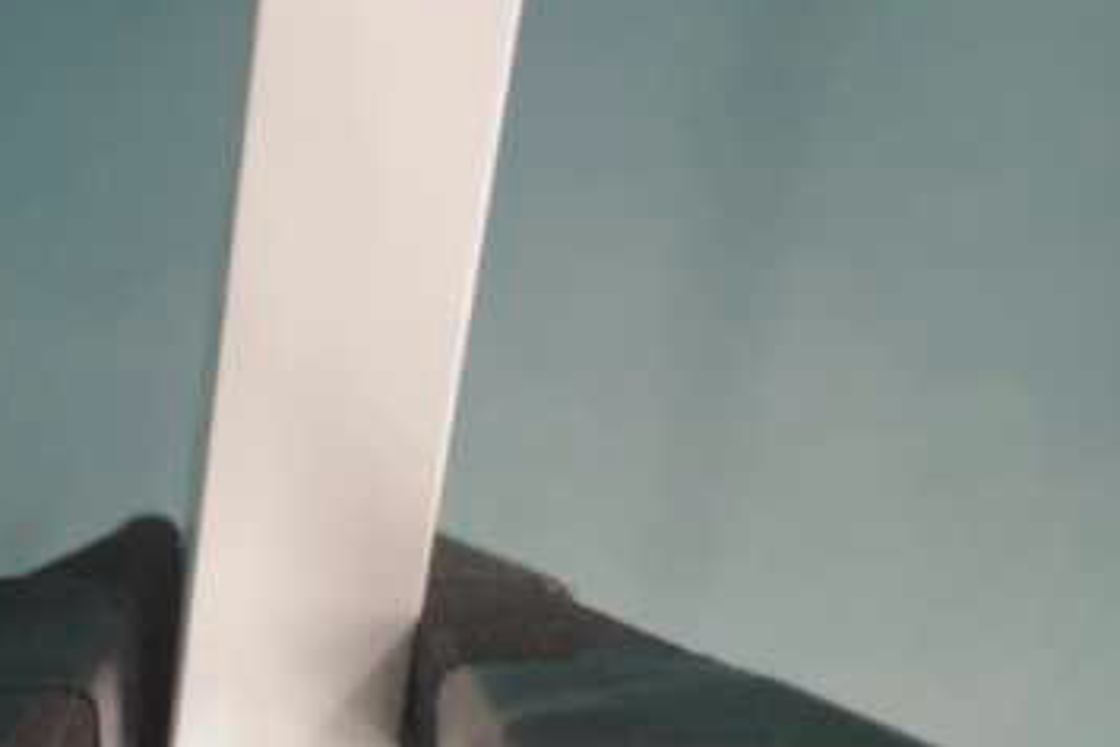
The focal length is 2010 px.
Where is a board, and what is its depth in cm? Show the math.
Position in the image: (368, 349)
Endpoints: (215, 412), (447, 440)
Apparent size = sqrt((447 - 215)^2 + (440 - 412)^2) = 234 px
Physical size: about 1.4 cm
Depth = focal length * physical size / apparent size = 2010 * 1.4 / 234 = 12.0 cm
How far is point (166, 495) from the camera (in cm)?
38.6
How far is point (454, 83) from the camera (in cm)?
11.7
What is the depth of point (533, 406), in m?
0.380
